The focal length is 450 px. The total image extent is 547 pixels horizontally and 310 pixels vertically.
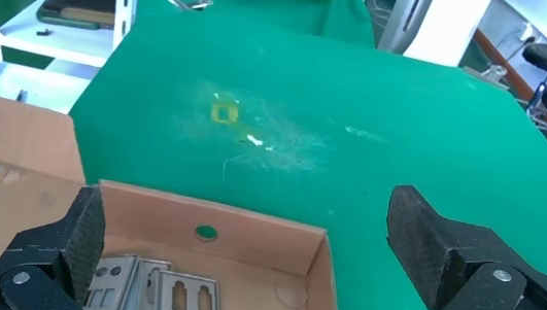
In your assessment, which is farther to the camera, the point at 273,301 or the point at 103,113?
the point at 103,113

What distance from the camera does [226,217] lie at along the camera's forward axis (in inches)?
13.12

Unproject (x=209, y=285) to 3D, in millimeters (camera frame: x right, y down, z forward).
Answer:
(-47, 95, 320)

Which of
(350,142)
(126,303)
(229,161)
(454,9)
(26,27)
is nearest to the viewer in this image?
(126,303)

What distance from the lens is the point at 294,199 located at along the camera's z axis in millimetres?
435

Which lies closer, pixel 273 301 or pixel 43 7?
pixel 273 301

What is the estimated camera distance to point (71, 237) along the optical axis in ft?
0.385

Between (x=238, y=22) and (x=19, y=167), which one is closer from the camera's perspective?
(x=19, y=167)

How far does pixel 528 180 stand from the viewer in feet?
1.873

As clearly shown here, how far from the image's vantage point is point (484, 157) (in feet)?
1.930

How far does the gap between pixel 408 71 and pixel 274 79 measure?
25.0cm

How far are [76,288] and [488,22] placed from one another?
3901mm

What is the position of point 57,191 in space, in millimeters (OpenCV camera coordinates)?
(-152, 25, 297)

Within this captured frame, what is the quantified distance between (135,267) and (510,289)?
0.253 metres

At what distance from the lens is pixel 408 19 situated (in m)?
1.820

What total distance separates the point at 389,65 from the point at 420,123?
164 millimetres

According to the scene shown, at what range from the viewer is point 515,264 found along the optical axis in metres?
0.120

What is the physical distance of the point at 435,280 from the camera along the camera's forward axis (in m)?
0.131

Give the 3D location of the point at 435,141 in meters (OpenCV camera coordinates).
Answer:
(0.198, -0.016, 0.588)

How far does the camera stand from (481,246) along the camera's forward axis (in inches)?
5.03

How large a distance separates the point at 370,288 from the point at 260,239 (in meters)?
0.105

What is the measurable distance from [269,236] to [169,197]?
0.265 feet

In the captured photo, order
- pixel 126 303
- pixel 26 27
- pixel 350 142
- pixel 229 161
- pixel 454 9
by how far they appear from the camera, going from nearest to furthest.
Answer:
1. pixel 126 303
2. pixel 229 161
3. pixel 350 142
4. pixel 26 27
5. pixel 454 9
